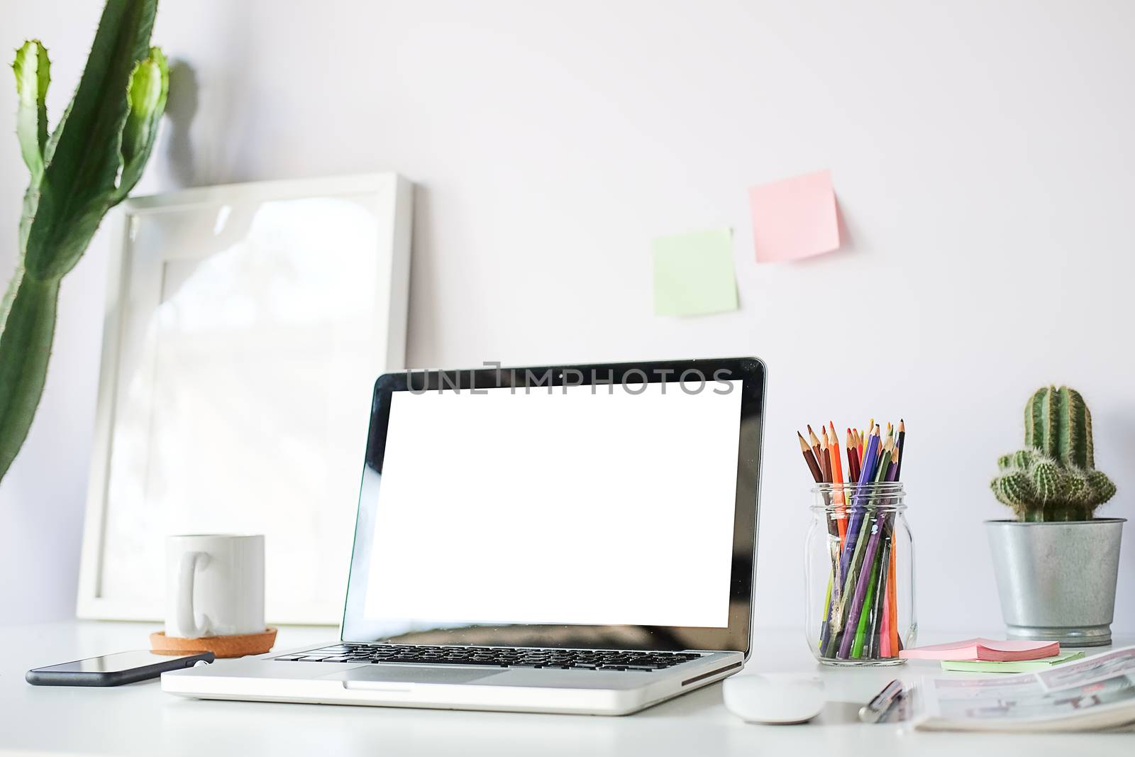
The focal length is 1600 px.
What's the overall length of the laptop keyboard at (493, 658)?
261 millimeters

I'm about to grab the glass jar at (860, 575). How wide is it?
73 millimeters

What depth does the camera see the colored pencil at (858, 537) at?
1062 millimeters

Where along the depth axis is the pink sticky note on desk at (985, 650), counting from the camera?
988 millimeters

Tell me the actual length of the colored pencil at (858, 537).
151 millimeters

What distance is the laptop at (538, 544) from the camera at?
1086 millimeters

